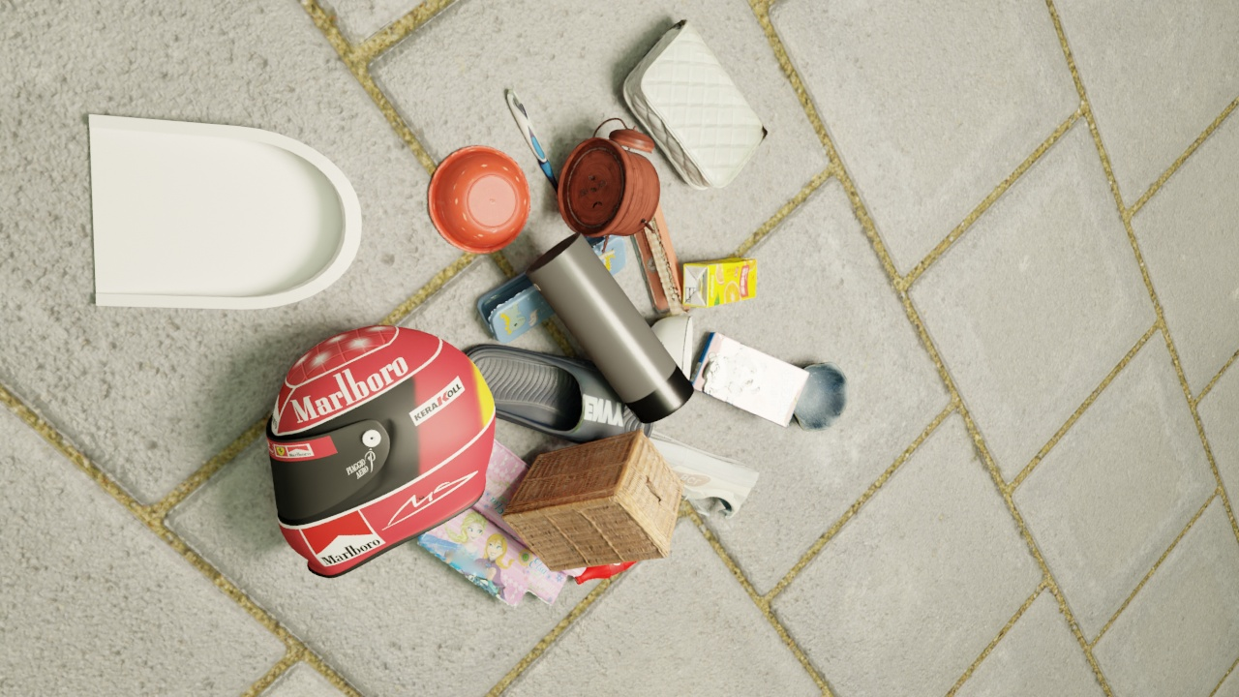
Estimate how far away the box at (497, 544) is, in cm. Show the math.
Edges: (452, 518), (555, 600)
Actual size ≈ 17.1 cm
Apparent size = √((555 - 452)² + (600 - 518)²) = 132 px
Focal length ≈ 890 px
Distance from the camera = focal length · actual size / apparent size = 890 · 17.1 / 132 = 115.3 cm
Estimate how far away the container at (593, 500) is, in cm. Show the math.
Edges: (508, 501), (682, 500)
Actual size ≈ 21.4 cm
Apparent size = √((682 - 508)² + (501 - 500)²) = 174 px
Distance from the camera = focal length · actual size / apparent size = 890 · 21.4 / 174 = 109.5 cm
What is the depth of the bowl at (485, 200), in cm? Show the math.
Edges: (478, 145), (478, 254)
Actual size ≈ 13.0 cm
Apparent size = 254 - 145 = 109 px
Distance from the camera = focal length · actual size / apparent size = 890 · 13.0 / 109 = 106.1 cm
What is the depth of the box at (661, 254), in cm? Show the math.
Edges: (650, 220), (679, 314)
Actual size ≈ 13.3 cm
Apparent size = √((679 - 650)² + (314 - 220)²) = 98 px
Distance from the camera = focal length · actual size / apparent size = 890 · 13.3 / 98 = 120.8 cm
